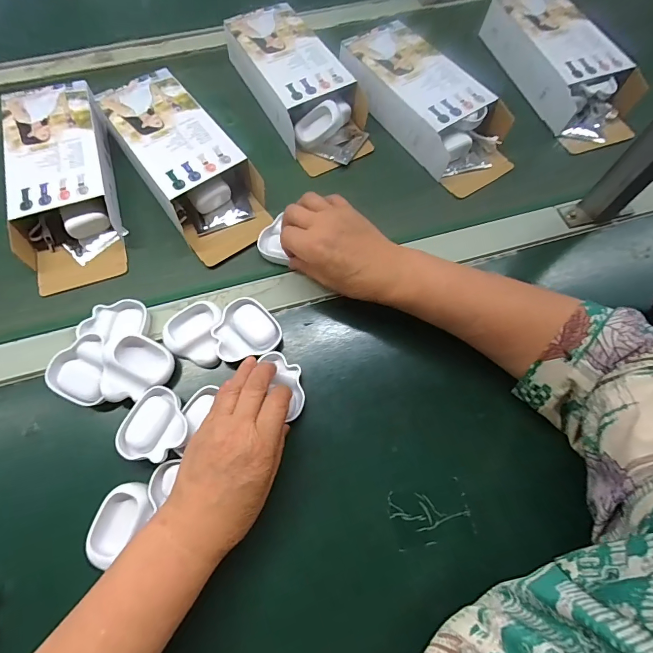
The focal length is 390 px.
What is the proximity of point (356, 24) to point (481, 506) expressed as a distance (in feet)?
2.119

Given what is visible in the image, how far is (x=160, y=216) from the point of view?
1.464 feet

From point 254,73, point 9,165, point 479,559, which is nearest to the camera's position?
point 479,559

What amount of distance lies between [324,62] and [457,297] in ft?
1.125

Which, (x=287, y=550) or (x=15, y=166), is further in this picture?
(x=15, y=166)

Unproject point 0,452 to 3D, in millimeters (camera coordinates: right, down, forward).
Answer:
(-294, 113, 344)

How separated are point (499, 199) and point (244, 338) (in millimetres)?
328

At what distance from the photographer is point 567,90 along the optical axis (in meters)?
0.445

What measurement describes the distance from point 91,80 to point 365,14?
1.303 feet

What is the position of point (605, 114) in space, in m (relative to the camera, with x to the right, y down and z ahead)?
(0.343, -0.262, 0.476)

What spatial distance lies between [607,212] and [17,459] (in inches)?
24.88

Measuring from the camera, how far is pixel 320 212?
35.4 cm

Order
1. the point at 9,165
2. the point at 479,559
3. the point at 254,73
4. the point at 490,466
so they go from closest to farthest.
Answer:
the point at 479,559 < the point at 490,466 < the point at 9,165 < the point at 254,73

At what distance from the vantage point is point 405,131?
18.07 inches

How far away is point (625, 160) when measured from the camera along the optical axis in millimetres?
370

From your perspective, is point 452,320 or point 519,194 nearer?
point 452,320

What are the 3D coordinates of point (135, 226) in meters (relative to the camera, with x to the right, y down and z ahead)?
(-0.221, -0.116, 0.437)

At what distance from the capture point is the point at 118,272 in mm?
414

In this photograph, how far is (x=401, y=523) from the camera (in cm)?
33.6

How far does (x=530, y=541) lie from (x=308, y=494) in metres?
0.186

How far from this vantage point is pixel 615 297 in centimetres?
40.8

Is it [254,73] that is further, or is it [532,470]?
[254,73]

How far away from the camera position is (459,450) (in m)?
0.362
